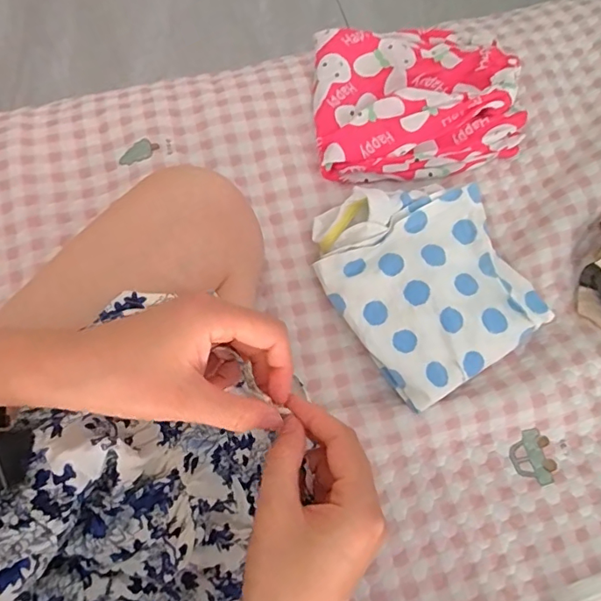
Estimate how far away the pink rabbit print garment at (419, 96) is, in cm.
52.3
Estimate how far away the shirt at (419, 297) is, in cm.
46.9
